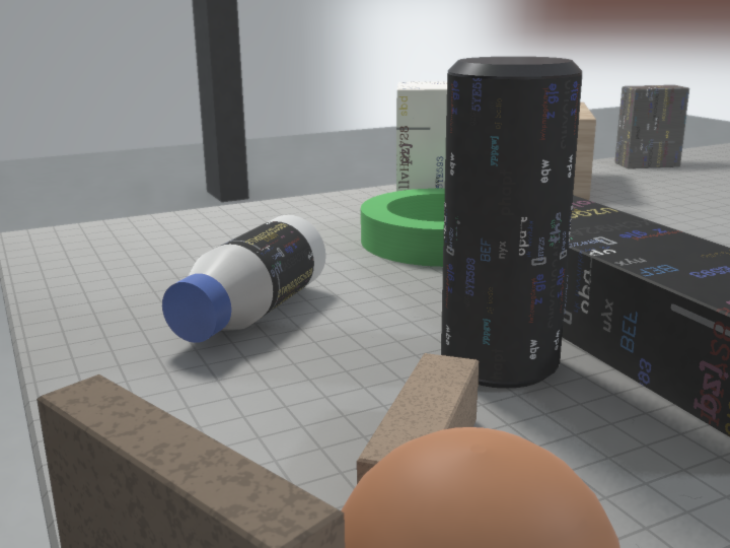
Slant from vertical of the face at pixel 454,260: 0 degrees
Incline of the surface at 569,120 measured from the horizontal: 90 degrees
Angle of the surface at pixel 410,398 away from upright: 90 degrees
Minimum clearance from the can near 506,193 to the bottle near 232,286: 8.9 cm
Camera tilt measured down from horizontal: 19 degrees
